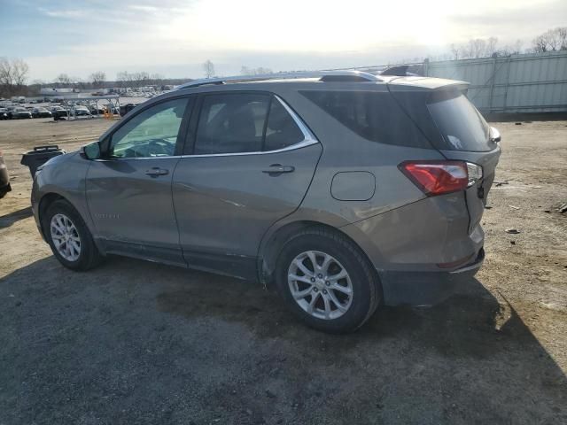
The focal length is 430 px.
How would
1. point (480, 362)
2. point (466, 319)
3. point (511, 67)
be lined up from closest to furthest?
point (480, 362) < point (466, 319) < point (511, 67)

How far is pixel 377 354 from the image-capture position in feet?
9.68

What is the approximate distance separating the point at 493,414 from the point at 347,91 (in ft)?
7.09

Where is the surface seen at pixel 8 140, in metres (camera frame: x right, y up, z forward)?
(-15.56, 4.09, 24.45)

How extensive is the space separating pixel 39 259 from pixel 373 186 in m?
4.23

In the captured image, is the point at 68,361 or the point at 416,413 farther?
the point at 68,361

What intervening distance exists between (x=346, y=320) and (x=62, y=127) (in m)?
37.3

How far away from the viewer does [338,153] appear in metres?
2.89

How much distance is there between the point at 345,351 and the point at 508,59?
21727 mm

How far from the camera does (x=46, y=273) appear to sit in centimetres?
468

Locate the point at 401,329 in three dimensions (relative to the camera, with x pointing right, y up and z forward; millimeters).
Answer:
(883, -876, 3227)

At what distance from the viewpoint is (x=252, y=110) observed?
3.33m

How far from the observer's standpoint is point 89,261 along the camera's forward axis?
4.56 m

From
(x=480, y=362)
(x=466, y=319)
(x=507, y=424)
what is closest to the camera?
(x=507, y=424)

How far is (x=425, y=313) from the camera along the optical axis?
3438 mm

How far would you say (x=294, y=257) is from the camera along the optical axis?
3176 millimetres

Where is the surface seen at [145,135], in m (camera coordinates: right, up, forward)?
(-1.27, 0.71, 3.99)

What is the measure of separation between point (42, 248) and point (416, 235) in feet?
15.8

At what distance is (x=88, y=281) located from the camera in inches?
174

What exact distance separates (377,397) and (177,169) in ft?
7.51

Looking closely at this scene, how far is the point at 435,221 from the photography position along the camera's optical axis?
8.77 feet

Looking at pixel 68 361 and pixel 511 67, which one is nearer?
pixel 68 361
